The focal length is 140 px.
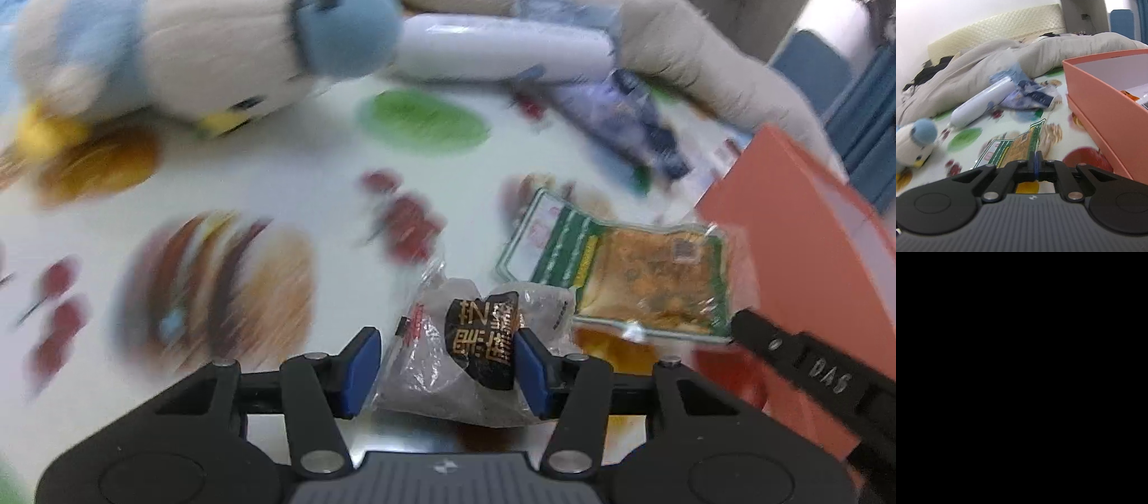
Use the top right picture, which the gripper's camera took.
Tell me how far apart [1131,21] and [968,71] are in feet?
5.393

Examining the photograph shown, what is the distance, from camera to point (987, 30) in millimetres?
1459

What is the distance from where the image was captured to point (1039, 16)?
143.5 centimetres

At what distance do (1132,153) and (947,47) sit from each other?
2.012 metres

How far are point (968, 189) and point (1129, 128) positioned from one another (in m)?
0.144

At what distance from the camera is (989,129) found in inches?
14.51

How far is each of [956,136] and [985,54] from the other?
48.5cm

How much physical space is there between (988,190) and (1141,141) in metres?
0.133

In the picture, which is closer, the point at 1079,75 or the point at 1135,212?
the point at 1135,212

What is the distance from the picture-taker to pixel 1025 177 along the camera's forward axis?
0.304ft

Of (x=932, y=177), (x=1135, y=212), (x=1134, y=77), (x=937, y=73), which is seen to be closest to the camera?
(x=1135, y=212)

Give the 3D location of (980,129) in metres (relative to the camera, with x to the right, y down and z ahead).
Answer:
(-0.113, 0.011, 0.380)

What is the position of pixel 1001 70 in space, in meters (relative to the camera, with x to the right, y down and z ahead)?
(-0.084, -0.214, 0.525)

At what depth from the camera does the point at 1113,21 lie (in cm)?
110.6

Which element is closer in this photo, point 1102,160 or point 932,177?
point 1102,160

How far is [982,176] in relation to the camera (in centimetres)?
7.8

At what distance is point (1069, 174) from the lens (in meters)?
0.076

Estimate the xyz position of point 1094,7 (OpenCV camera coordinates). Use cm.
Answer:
(91.8, -154.4, 121.7)

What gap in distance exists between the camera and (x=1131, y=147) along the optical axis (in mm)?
116

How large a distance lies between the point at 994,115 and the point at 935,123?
0.296 meters

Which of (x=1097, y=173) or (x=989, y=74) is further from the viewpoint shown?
(x=989, y=74)

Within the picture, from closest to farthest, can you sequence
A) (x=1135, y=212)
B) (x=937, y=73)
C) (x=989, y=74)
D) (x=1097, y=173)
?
(x=1135, y=212) → (x=1097, y=173) → (x=989, y=74) → (x=937, y=73)

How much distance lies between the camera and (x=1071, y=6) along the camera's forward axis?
4.520 ft
